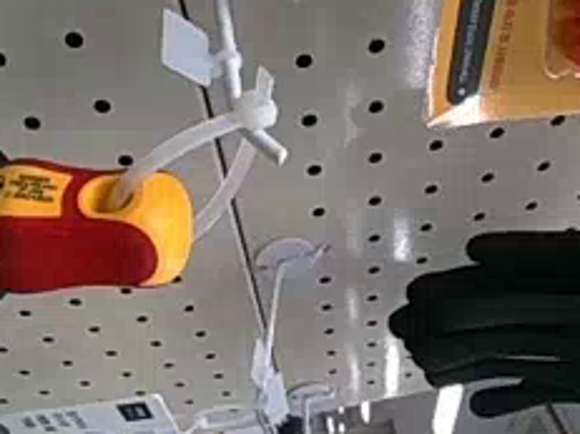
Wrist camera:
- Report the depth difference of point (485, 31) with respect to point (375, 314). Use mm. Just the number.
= -237
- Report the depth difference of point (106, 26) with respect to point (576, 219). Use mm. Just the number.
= -136
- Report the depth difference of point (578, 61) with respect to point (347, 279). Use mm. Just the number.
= -199
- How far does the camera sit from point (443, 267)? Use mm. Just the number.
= 338
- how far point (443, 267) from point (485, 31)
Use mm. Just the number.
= 228
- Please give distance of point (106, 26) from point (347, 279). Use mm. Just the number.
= 201
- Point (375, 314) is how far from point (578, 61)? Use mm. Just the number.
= 255
